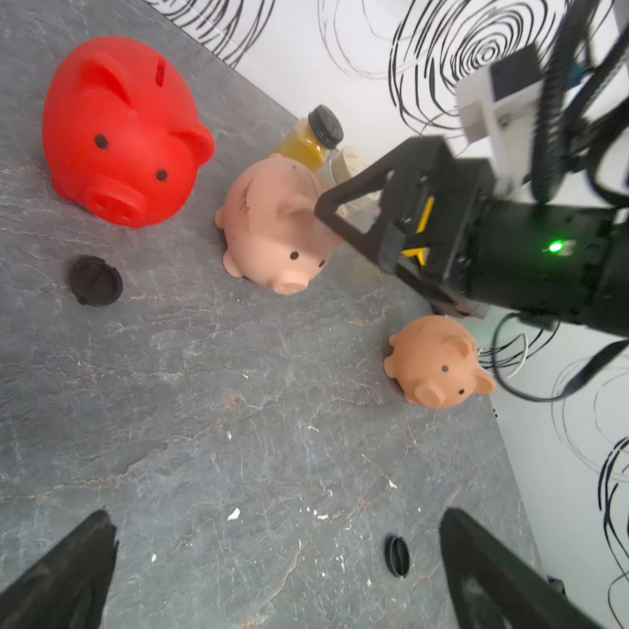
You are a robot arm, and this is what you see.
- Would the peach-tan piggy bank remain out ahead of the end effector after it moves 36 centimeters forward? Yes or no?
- No
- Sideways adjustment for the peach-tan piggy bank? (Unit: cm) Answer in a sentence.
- It comes to 19 centimeters to the right.
